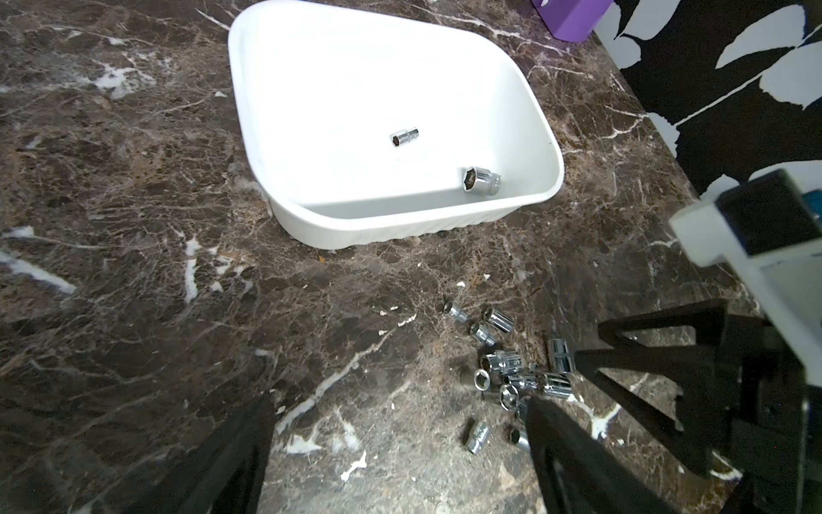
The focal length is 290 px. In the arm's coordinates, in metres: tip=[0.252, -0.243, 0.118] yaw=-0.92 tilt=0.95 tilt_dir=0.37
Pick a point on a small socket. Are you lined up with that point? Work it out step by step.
Small socket: at (403, 136)
Spot straight below the gripper: (346, 402)
Gap right in the image ≈ 0.032 m
Gap up in the image ≈ 0.206 m
Image right, in the arm's axes = (cos(yaw), sin(yaw)) = (cos(-0.92), sin(-0.92)) = (0.606, -0.796)
Image up, in the arm's axes = (-sin(yaw), cos(yaw)) = (0.796, 0.606)
Move = gap right * image right + gap up * image up = 0.032 * (0.606, -0.796) + 0.206 * (0.796, 0.606) = (0.183, 0.099) m
Goal = tip + move = (0.252, -0.243) + (0.183, 0.099) = (0.435, -0.144) m
Length of the move = sqrt(0.183^2 + 0.099^2) = 0.208 m
Lined up (within 0.02 m)? 0.208 >= 0.02, so no
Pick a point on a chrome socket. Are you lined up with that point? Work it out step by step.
Chrome socket: at (480, 333)
Spot straight below the gripper: (346, 402)
Gap right in the image ≈ 0.102 m
Gap up in the image ≈ 0.045 m
Image right, in the arm's axes = (cos(yaw), sin(yaw)) = (cos(-0.92), sin(-0.92)) = (0.606, -0.796)
Image up, in the arm's axes = (-sin(yaw), cos(yaw)) = (0.796, 0.606)
Move = gap right * image right + gap up * image up = 0.102 * (0.606, -0.796) + 0.045 * (0.796, 0.606) = (0.098, -0.054) m
Goal = tip + move = (0.252, -0.243) + (0.098, -0.054) = (0.350, -0.297) m
Length of the move = sqrt(0.098^2 + (-0.054)^2) = 0.112 m
Lined up (within 0.02 m)? 0.112 >= 0.02, so no
